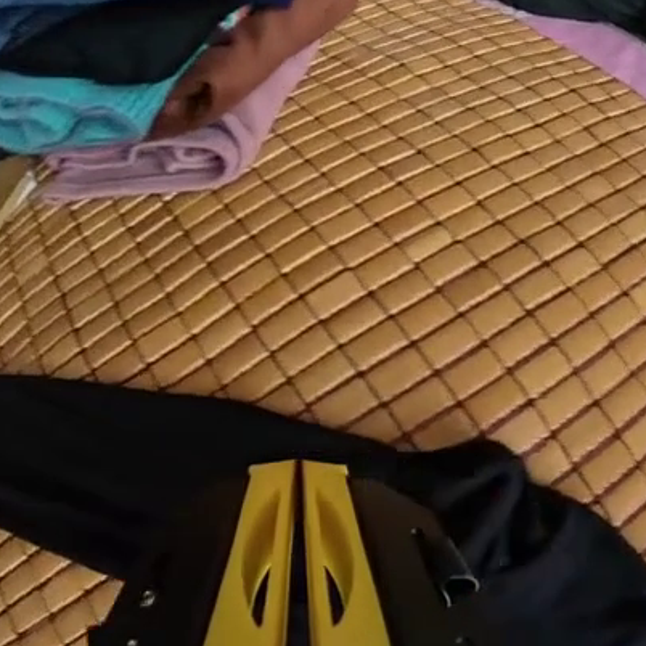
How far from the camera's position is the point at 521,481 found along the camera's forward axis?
0.878 feet

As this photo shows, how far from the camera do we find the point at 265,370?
0.339m

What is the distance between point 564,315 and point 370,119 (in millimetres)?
276

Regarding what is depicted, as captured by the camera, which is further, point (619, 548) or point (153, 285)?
point (153, 285)

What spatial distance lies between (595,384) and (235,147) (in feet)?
1.176

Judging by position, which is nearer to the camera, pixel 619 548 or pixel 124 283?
pixel 619 548

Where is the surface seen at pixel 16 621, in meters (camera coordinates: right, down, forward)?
(-0.259, 0.229, 0.263)

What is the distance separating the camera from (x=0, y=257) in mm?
467

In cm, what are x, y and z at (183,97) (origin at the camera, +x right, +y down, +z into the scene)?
(-11.1, -19.9, 36.7)

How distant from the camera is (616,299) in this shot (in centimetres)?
33.8

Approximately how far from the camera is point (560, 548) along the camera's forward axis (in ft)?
0.799

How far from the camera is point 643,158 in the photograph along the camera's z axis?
409 mm

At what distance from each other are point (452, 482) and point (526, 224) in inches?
9.26

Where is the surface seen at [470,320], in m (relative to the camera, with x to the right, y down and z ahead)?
(0.110, -0.005, 0.338)

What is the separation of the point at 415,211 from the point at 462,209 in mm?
41

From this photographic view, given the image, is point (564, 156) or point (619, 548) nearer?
point (619, 548)

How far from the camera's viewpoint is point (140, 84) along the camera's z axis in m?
0.336

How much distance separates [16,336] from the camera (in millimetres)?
399

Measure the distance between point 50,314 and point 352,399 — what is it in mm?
306

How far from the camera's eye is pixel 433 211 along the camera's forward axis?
15.45 inches

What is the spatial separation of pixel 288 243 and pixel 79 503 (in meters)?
0.273
